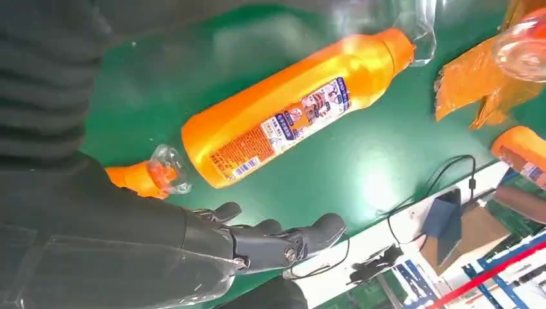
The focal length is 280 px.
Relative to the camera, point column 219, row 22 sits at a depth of 26.6 centimetres.
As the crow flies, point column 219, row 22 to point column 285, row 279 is 72.2 centimetres.
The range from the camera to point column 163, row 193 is 32.4 centimetres.
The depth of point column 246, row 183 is 44.6 centimetres.
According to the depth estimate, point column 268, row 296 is 75.2 centimetres from the camera.
